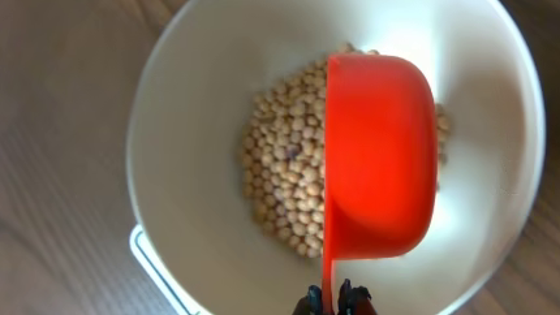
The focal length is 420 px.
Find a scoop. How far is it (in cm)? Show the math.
Position in the image: (382, 164)
Endpoints: (325, 183), (436, 185)
Size in pixels = sqrt((436 - 325)^2 + (185 - 183)^2) = 111 px
True size: about 2.7 cm
Depth = focal length * true size / size in pixels = 420 * 2.7 / 111 = 10.2 cm
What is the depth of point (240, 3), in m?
0.194
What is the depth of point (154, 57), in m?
0.185
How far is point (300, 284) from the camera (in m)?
0.206
